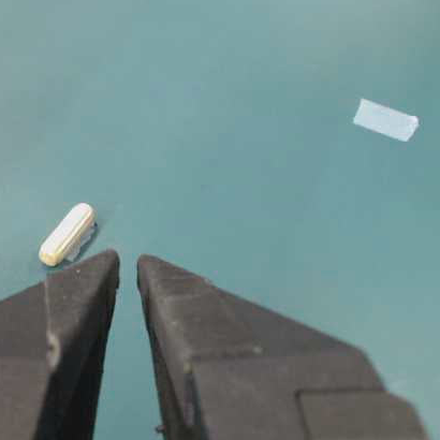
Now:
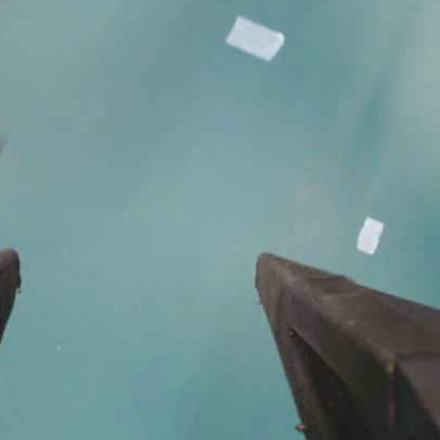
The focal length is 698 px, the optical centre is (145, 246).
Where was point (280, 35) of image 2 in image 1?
[414, 119]
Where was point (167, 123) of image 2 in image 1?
[300, 204]
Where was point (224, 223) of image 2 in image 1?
[392, 319]
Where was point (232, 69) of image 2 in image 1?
[366, 149]
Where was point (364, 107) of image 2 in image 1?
out of view
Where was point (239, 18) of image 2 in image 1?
[364, 102]
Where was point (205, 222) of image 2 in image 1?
[367, 317]
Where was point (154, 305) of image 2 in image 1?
hidden
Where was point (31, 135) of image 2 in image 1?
[137, 213]
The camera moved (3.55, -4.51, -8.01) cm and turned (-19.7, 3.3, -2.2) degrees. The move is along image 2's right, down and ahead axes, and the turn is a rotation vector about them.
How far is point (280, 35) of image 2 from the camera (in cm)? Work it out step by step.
Match in image 1: (414, 119)
Lens distortion: small
With the camera's turn undone = (414, 119) rotated by (19.7, -3.3, 2.2) degrees = (410, -139)
Shift in y = -139 - 35 = -174 px
Pixels from centre = -139 - 246 = -385 px
Depth = (focal length * move down - pixels from centre * move ahead) / shift = (698 * (-4.51) - (-385) * (-8.01)) / (-174) = (-3147.98 - 3083.85) / (-174) = -6231.83 / (-174) = 35.8 cm
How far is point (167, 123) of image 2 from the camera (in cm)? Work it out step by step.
Match in image 1: (300, 204)
Lens distortion: small
With the camera's turn undone = (300, 204) rotated by (19.7, -3.3, 2.2) degrees = (275, -44)
Shift in y = -44 - 123 = -167 px
Pixels from centre = -44 - 246 = -290 px
Depth = (focal length * move down - pixels from centre * move ahead) / shift = (698 * (-4.51) - (-290) * (-8.01)) / (-167) = (-3147.98 - 2322.9) / (-167) = -5470.88 / (-167) = 32.8 cm
